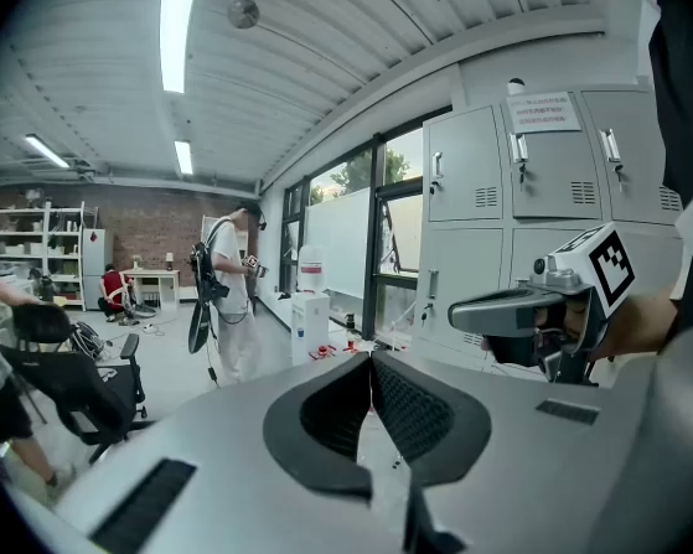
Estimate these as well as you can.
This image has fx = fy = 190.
- Give me the difference in range between the spot at pixel (206, 198) and the spot at pixel (362, 171), the first being farther. Round it. Say it as you would aloud.
- Five feet
- How far away does the spot at pixel (321, 319) sit from the point where this was shot? Round it. Say it as you would aloud.
- Six feet
- how much farther is the spot at pixel (242, 332) compared to the spot at pixel (327, 377)
Round it. Say it as you would aloud.
- Four feet
- Tell me which of the spot at pixel (367, 234) and the spot at pixel (383, 377) is more distant from the lens.
- The spot at pixel (367, 234)
- Find the distance between the spot at pixel (367, 234) and the spot at pixel (321, 319). Round it. Say it as you would aloud.
- Three feet
